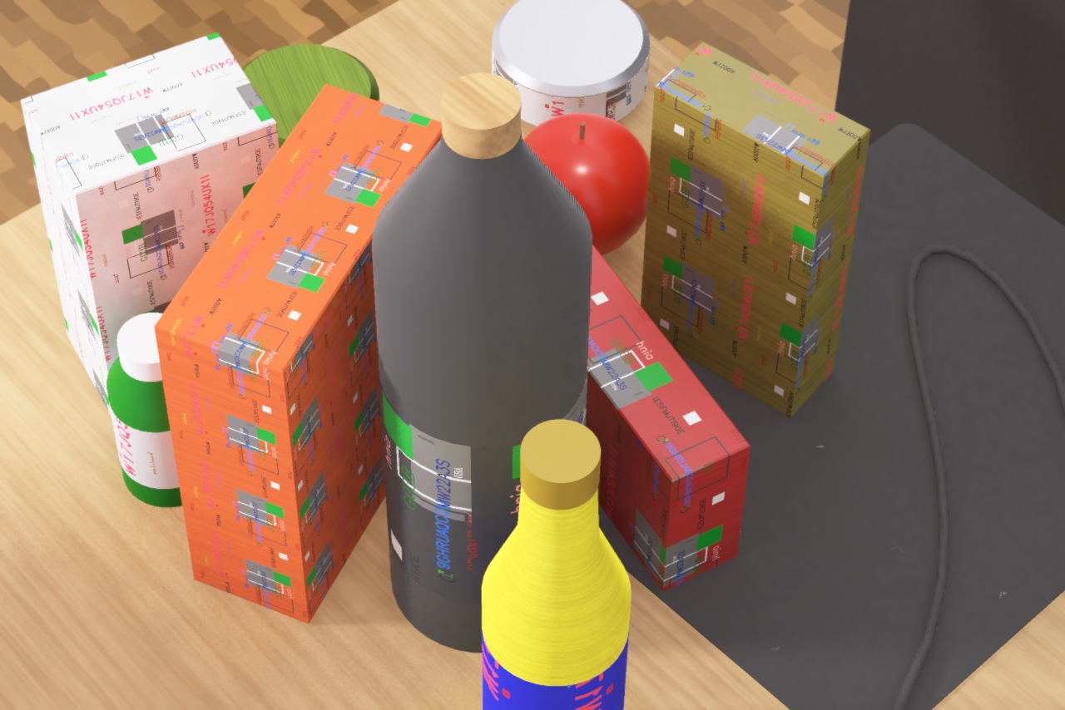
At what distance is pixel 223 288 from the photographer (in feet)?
3.560

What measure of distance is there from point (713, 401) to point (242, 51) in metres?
1.529

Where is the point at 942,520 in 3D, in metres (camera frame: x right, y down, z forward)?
(0.194, 0.078, 1.233)

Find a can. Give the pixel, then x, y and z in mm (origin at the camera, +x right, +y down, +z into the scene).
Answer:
(572, 57), at (21, -158, 1388)

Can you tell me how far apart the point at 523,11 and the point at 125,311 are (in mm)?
318

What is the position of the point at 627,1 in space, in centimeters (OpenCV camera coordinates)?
(9.8, -36.3, 267.1)

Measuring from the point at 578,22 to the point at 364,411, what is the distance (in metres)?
0.325

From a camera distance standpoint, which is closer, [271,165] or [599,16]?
[271,165]

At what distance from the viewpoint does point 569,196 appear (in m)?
1.035

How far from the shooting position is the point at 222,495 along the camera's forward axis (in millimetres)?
1148

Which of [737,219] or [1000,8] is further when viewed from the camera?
[1000,8]

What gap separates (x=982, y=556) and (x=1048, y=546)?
0.033 metres

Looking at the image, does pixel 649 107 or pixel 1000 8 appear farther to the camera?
pixel 1000 8

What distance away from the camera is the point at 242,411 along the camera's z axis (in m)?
1.091

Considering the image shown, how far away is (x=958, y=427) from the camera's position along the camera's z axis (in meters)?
1.275

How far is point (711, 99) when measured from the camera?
1.174m

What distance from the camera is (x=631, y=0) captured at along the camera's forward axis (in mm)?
2672

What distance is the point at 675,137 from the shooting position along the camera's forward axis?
1193 mm

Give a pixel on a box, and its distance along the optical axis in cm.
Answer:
(142,182), 115.6 cm
